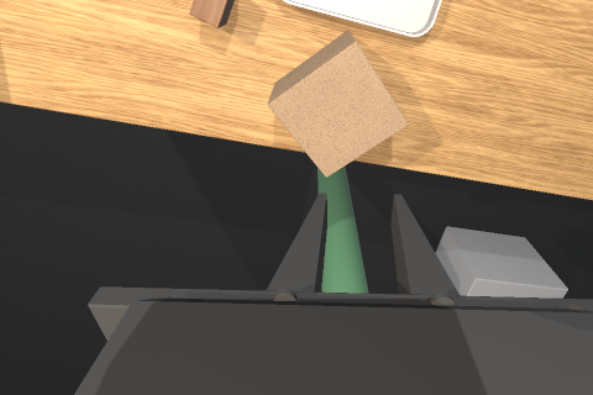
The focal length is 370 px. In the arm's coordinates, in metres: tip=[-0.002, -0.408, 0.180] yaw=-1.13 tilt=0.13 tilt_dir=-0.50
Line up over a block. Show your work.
Block: at (213, 0)
Going straight down, the gripper lands at: (328, 61)
Error right in the picture ≈ -0.117 m
Error up in the picture ≈ 0.053 m
Picture right, in the arm's axes = (cos(yaw), sin(yaw)) = (cos(-1.13), sin(-1.13)) = (0.427, -0.904)
Picture up, in the arm's axes = (-sin(yaw), cos(yaw)) = (0.904, 0.427)
Move = error right × picture right + error up × picture up = -0.117 × (0.427, -0.904) + 0.053 × (0.904, 0.427) = (-0.002, 0.128) m
New position = tip + move = (-0.002, -0.408) + (-0.002, 0.128) = (-0.004, -0.280) m
Length of the move = √((-0.002)² + 0.128²) = 0.128 m
Lined up before moving (within 0.02 m)? 0.128 ≥ 0.02, so no
